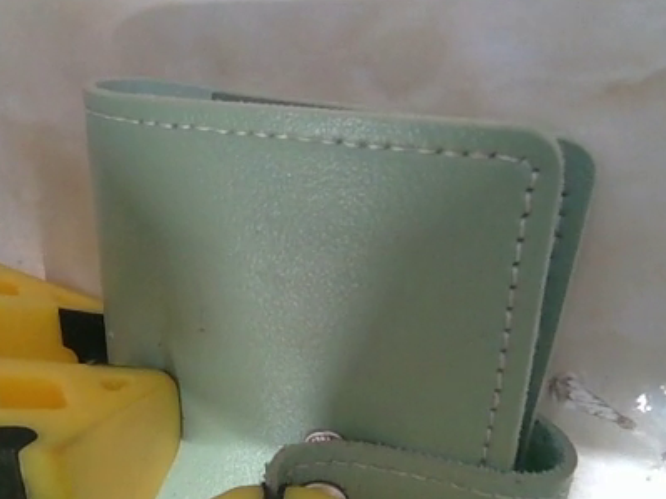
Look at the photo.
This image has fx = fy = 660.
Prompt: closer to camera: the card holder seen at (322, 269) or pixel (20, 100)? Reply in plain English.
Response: Measured from the camera, the closer of the card holder seen at (322, 269) and pixel (20, 100) is the card holder seen at (322, 269).

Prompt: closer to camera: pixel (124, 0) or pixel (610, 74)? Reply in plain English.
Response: Measured from the camera, the closer of pixel (124, 0) and pixel (610, 74) is pixel (610, 74).

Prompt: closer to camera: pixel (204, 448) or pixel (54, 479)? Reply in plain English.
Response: Measured from the camera, the closer of pixel (204, 448) and pixel (54, 479) is pixel (54, 479).

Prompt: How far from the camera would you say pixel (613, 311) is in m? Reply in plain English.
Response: From where the picture was taken, pixel (613, 311) is about 0.09 m away.

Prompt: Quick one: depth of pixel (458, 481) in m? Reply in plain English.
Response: The range from the camera to pixel (458, 481) is 0.09 m.

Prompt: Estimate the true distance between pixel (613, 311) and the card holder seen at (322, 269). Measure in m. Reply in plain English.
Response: From pixel (613, 311) to the card holder seen at (322, 269) it is 0.04 m.

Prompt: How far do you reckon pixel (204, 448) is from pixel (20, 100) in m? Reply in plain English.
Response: As the crow flies, pixel (204, 448) to pixel (20, 100) is 0.08 m.

